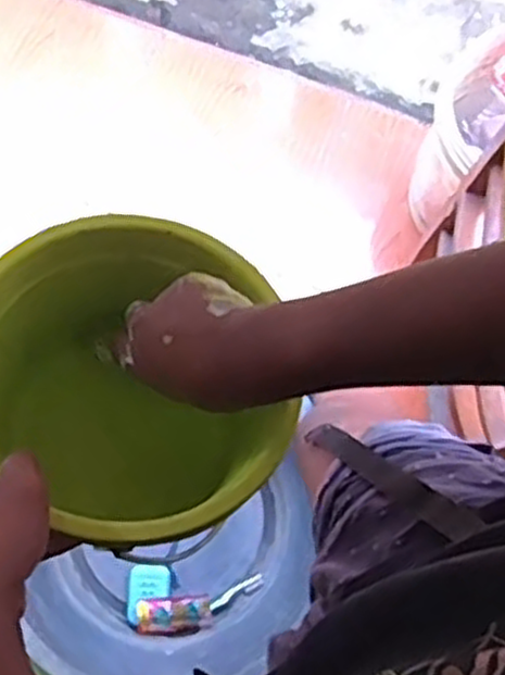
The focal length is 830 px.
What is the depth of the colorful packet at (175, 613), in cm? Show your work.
Edge pixels: (129, 616), (212, 616)
Actual span ~ 13.5 cm
Span in pixels = 212 - 129 = 83 px
Distance = focal length * actual span / span in pixels = 830 * 13.5 / 83 = 135.0 cm
